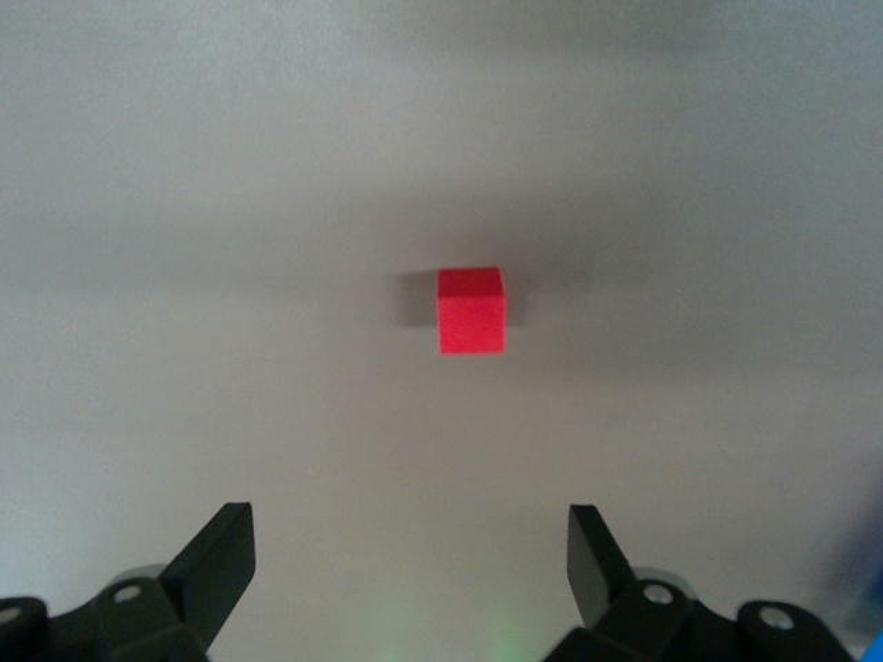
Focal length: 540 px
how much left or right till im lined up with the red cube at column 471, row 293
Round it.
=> Just about 1 inch to the right.
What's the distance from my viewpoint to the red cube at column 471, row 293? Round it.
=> The depth is 11 inches.
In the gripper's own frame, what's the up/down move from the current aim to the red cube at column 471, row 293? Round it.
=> Offset is 3 inches up.
